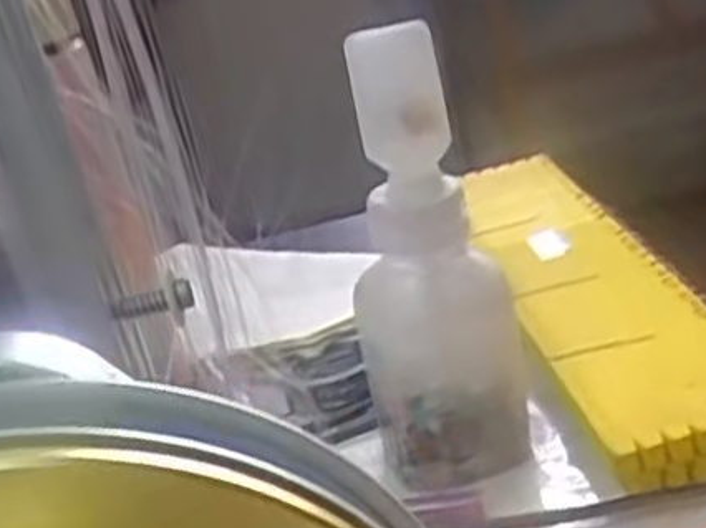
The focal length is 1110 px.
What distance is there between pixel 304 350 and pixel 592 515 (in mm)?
188

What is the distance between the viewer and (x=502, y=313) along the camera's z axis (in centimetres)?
44.6

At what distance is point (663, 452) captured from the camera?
1.382ft

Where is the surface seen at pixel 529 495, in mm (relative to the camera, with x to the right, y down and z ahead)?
(75, 99, 469)

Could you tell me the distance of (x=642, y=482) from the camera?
42.5 centimetres

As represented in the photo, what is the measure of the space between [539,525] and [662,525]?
4.6 cm

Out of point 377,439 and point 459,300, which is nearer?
point 459,300

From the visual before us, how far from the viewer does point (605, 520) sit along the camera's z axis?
417mm

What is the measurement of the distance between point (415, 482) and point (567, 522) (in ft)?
0.228

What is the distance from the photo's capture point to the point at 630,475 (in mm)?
424

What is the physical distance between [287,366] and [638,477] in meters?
0.189

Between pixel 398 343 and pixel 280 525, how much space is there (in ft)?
0.988

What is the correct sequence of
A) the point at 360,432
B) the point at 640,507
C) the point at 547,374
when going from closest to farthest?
1. the point at 640,507
2. the point at 547,374
3. the point at 360,432

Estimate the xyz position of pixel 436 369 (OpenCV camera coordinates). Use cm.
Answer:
(3.3, 4.2, 44.2)

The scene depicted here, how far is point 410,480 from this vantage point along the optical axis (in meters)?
0.461

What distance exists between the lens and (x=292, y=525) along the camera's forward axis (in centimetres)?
14.6

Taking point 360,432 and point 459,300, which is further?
point 360,432

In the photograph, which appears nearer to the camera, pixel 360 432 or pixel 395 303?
pixel 395 303

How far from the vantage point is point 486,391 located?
452 mm

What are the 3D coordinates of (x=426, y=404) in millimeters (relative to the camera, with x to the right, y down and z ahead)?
(30, 57, 446)

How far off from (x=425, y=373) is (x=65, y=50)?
21.6 centimetres

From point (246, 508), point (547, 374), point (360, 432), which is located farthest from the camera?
point (360, 432)

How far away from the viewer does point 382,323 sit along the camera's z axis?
0.450 meters
